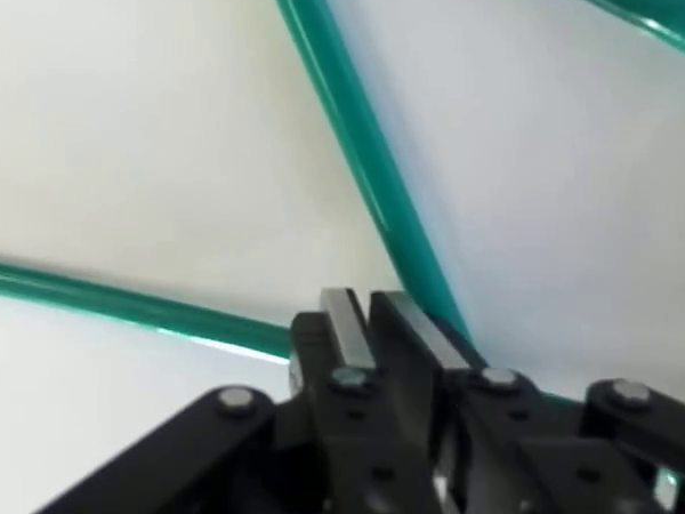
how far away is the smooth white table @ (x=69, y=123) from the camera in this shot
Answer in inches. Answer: 6.9 in
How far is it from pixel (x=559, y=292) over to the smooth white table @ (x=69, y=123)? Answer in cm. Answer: 11.6 cm
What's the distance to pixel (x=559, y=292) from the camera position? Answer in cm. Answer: 17.5 cm
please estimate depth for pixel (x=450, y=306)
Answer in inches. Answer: 6.7 in
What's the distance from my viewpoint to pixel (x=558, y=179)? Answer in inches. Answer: 6.5 in
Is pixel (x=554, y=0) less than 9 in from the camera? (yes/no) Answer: yes
